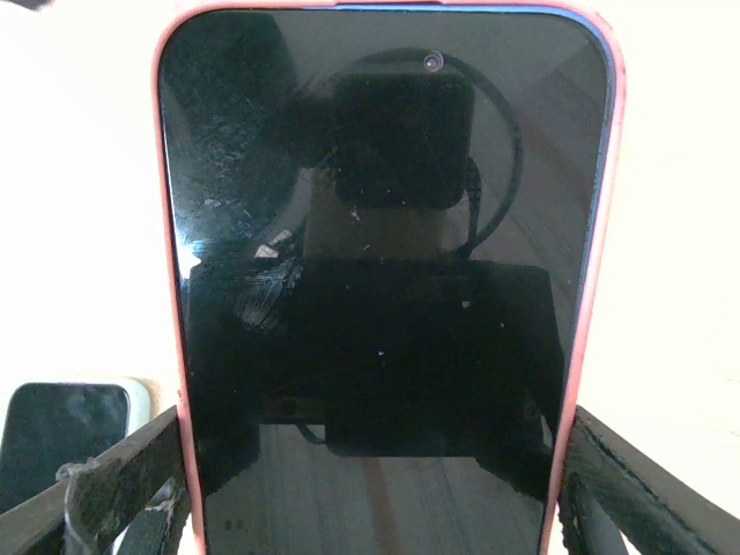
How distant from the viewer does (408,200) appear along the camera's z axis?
73 millimetres

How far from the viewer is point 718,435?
0.508 feet

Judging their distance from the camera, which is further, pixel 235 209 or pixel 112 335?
pixel 112 335

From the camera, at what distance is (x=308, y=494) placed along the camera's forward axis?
85 mm

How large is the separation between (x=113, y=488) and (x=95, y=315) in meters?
0.187

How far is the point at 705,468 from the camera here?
0.504 feet

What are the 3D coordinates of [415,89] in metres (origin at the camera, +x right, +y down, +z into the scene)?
(0.007, -0.028, 0.068)

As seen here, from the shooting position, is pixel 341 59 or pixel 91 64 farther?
pixel 91 64

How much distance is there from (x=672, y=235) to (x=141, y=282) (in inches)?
9.19

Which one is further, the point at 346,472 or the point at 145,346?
the point at 145,346

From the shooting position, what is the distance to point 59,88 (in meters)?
0.266

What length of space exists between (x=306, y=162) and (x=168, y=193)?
0.023 m

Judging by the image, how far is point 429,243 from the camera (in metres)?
0.074

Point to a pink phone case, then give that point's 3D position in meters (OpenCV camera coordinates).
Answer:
[177,323], at (-0.033, 0.008, 0.078)

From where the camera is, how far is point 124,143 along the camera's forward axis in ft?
0.805

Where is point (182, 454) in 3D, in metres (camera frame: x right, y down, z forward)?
(-0.035, 0.034, 0.084)

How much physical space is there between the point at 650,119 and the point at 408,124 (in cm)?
16.3

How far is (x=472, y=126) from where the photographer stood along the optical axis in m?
0.069
